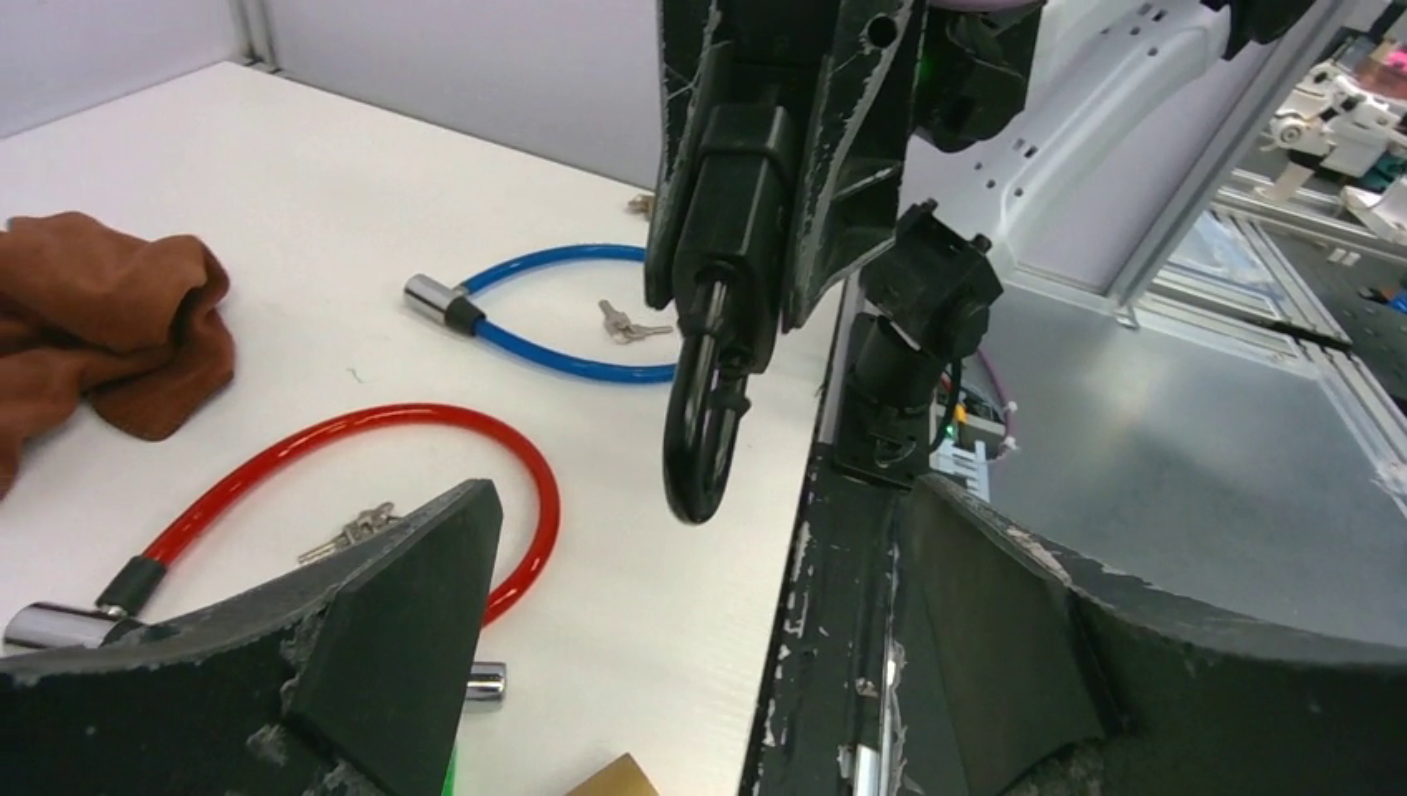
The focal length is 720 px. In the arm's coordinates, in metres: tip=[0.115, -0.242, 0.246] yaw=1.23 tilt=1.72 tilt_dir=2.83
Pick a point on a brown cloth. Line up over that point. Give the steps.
Brown cloth: at (115, 335)
Where the gripper would land: (702, 502)
Error right in the image ≈ -0.305 m
Error up in the image ≈ 0.222 m
Image right, in the arm's axes = (cos(yaw), sin(yaw)) = (cos(1.23), sin(1.23)) = (0.334, 0.942)
Image up, in the arm's axes = (-sin(yaw), cos(yaw)) = (-0.942, 0.334)
Move = error right × image right + error up × image up = -0.305 × (0.334, 0.942) + 0.222 × (-0.942, 0.334) = (-0.311, -0.213) m
Goal = tip + move = (0.115, -0.242) + (-0.311, -0.213) = (-0.196, -0.455) m
Distance to move = √((-0.311)² + (-0.213)²) = 0.377 m
Lined up to begin with (within 0.02 m)? 0.377 ≥ 0.02, so no
